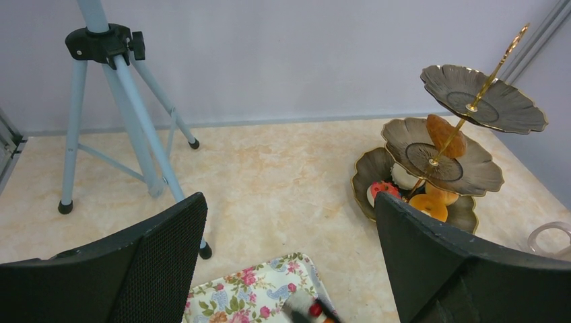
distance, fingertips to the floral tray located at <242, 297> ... 13.3 in
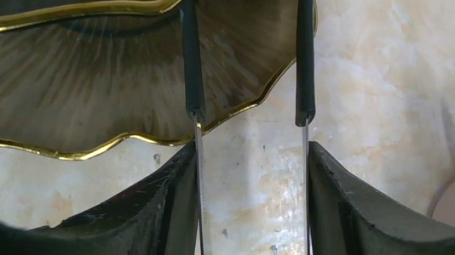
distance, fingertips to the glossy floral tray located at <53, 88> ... 4.1 in
